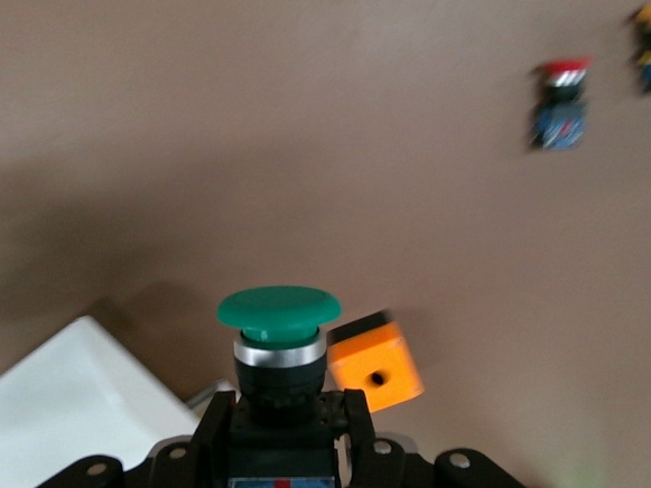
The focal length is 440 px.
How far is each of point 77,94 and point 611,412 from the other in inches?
28.35

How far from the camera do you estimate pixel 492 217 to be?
46.2 cm

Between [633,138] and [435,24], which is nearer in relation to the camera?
[435,24]

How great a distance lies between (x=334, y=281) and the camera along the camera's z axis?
18.70 inches

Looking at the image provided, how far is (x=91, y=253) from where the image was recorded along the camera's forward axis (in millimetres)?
445

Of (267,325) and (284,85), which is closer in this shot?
(267,325)

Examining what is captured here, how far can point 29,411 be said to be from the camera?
41.3 cm

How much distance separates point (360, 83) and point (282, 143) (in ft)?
0.302

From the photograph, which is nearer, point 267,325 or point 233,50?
point 267,325

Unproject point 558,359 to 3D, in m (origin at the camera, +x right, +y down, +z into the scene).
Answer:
(0.286, 0.143, 0.530)

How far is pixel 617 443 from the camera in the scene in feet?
1.909

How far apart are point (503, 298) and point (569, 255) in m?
0.085

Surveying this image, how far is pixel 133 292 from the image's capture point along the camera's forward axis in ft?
1.518

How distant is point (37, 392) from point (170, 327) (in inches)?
5.42

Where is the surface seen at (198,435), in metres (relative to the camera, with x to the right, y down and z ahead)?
(-0.037, 0.056, 0.124)

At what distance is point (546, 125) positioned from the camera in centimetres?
41.1

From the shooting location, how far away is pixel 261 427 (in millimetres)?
128

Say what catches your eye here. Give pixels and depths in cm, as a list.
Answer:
- green button (279, 343): 12.3 cm
